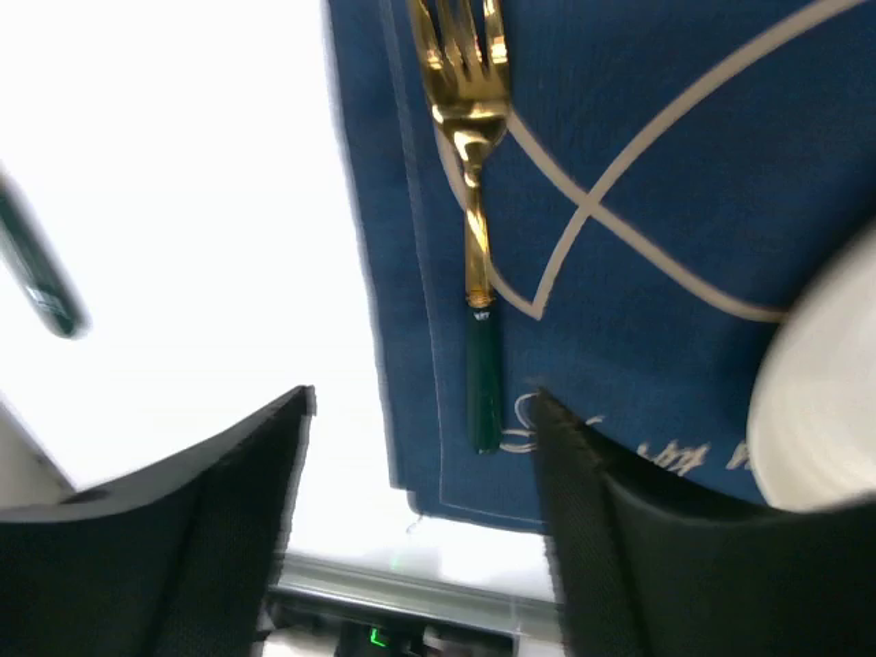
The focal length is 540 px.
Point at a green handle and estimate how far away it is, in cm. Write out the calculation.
Position in the image: (482, 349)
Endpoints: (467, 377), (501, 377)
Size in pixels = 501 - 467 = 34 px
Physical size ≈ 1.4 cm
Distance from the camera = focal length · physical size / size in pixels = 540 · 1.4 / 34 = 22.2 cm
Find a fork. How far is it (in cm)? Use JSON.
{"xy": [467, 88], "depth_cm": 14.9}
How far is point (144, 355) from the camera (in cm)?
27.0
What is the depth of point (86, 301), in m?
0.253
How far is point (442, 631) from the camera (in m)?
0.397
